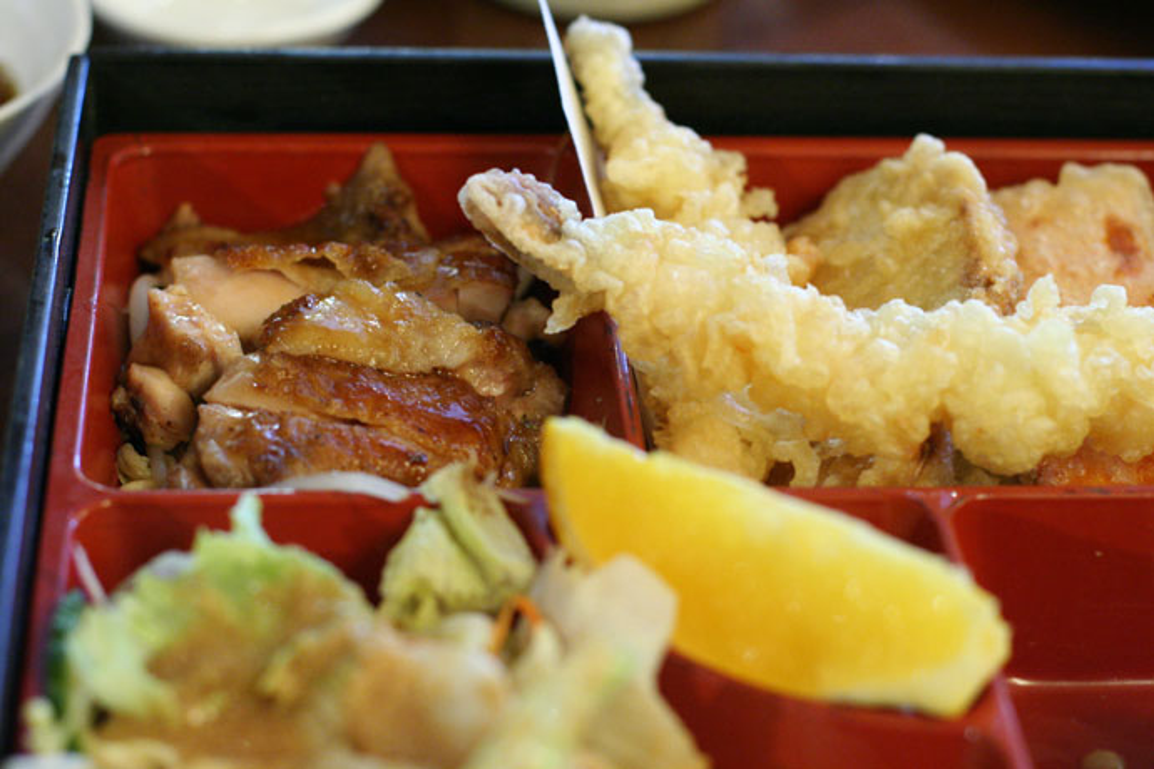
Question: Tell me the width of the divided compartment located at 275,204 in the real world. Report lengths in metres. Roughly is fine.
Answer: Around 0.10 m.

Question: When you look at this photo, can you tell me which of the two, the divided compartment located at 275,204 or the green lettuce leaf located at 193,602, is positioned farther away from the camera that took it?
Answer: The divided compartment.

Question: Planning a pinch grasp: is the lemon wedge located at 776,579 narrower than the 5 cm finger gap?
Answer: Yes.

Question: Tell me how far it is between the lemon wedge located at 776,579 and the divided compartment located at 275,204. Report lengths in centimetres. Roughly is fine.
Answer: Around 17 cm.

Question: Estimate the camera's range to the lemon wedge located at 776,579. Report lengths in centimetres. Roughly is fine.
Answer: Around 24 cm.

